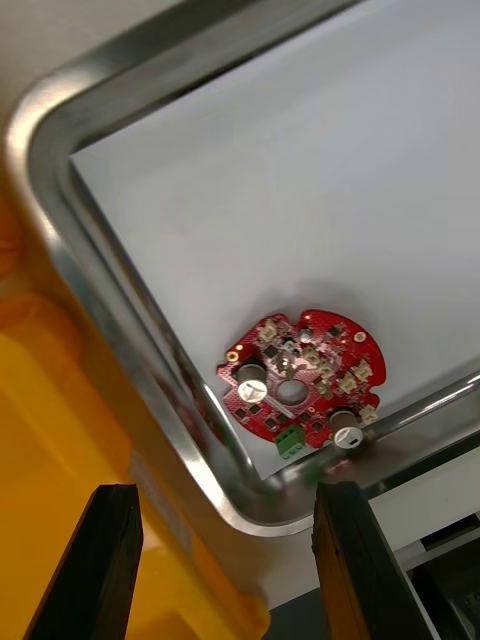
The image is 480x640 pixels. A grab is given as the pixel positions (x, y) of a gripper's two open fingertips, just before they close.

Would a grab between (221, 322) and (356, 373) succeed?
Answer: No

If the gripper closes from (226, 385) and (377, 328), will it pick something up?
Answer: Yes

